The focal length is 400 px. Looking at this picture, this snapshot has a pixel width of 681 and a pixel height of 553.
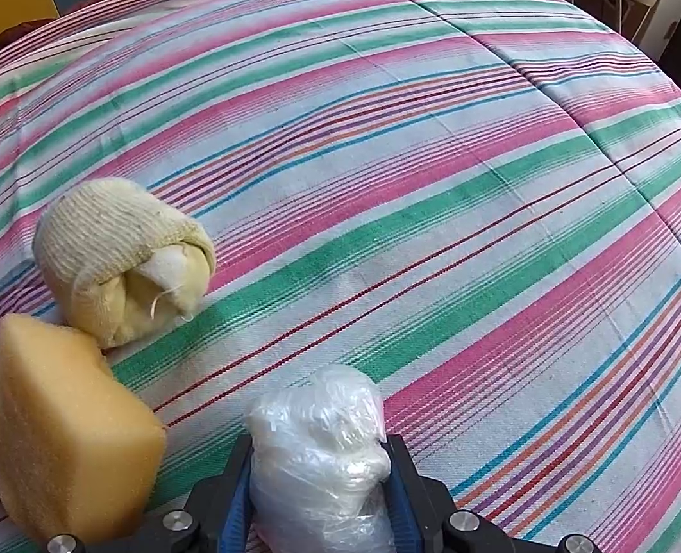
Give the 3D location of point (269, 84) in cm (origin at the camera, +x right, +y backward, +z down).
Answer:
(-4.3, -23.0, -12.5)

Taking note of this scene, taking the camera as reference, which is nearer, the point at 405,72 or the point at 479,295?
the point at 479,295

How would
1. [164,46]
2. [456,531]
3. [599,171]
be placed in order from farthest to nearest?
[164,46]
[599,171]
[456,531]

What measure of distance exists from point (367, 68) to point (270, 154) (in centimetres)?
10.1

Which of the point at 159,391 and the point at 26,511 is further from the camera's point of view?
the point at 159,391

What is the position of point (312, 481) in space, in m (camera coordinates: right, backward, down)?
(-0.006, -0.085, 0.049)

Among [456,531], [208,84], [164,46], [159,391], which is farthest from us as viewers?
[164,46]

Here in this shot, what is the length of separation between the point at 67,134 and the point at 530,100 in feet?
1.05

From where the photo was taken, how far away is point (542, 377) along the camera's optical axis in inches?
5.74

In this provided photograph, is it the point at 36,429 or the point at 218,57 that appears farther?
the point at 218,57

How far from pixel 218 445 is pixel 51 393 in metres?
0.07

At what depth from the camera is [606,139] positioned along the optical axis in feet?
0.73

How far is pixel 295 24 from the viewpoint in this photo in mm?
272

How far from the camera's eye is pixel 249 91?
227 mm

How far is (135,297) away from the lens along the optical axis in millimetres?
126

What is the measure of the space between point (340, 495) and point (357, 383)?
3.3cm

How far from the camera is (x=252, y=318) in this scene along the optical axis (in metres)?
0.16

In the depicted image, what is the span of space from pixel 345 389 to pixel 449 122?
0.18 m

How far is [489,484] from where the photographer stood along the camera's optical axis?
0.13 m

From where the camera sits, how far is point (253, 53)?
9.84 inches

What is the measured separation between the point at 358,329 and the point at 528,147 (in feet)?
0.51

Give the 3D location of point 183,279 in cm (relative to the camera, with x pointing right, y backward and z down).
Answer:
(-5.4, -12.9, 0.0)

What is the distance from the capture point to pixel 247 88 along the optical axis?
228mm
